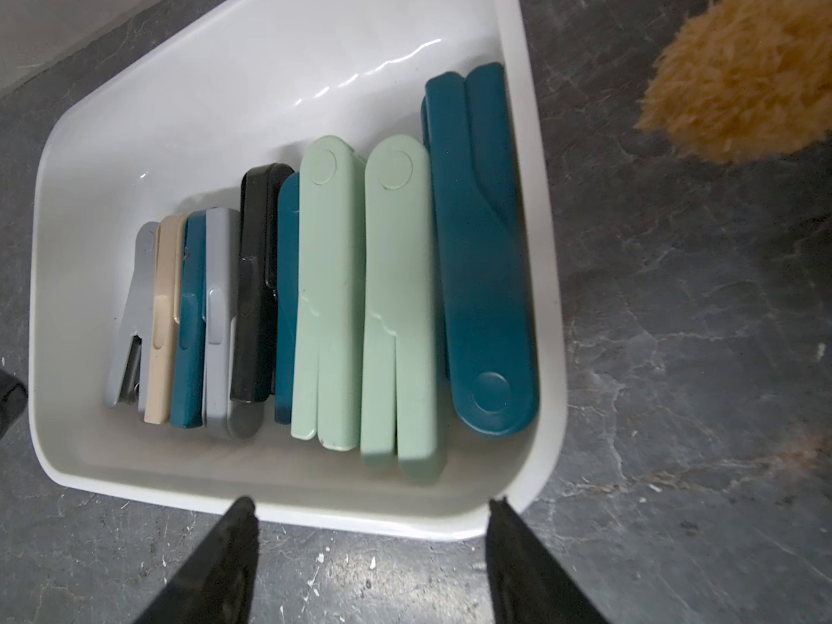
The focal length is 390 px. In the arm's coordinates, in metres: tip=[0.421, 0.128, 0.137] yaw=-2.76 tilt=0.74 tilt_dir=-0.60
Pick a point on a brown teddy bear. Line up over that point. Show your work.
Brown teddy bear: at (827, 39)
Where the gripper would land: (484, 430)
Error right in the picture: about 0.109 m
Error up in the picture: about 0.117 m
Picture right, in the arm's axes = (cos(yaw), sin(yaw)) = (cos(-2.76), sin(-2.76)) = (-0.928, -0.372)
Picture up, in the arm's axes = (-sin(yaw), cos(yaw)) = (0.372, -0.928)
Move = error right * picture right + error up * picture up = 0.109 * (-0.928, -0.372) + 0.117 * (0.372, -0.928) = (-0.058, -0.149) m
Target = tip + move = (0.421, 0.128) + (-0.058, -0.149) = (0.363, -0.021) m
Length of the move = sqrt((-0.058)^2 + (-0.149)^2) = 0.160 m
Already lined up (within 0.02 m)? 0.160 >= 0.02, so no
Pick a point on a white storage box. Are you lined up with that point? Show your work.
White storage box: at (313, 58)
Where the gripper would land: (484, 430)
Error right in the picture: about -0.087 m
Error up in the picture: about 0.200 m
Picture right, in the arm's axes = (cos(yaw), sin(yaw)) = (cos(-2.76), sin(-2.76)) = (-0.928, -0.372)
Picture up, in the arm's axes = (-sin(yaw), cos(yaw)) = (0.372, -0.928)
Move = error right * picture right + error up * picture up = -0.087 * (-0.928, -0.372) + 0.200 * (0.372, -0.928) = (0.155, -0.153) m
Target = tip + move = (0.421, 0.128) + (0.155, -0.153) = (0.576, -0.025) m
Length of the move = sqrt(0.155^2 + (-0.153)^2) = 0.218 m
Lined up (within 0.02 m)? 0.218 >= 0.02, so no
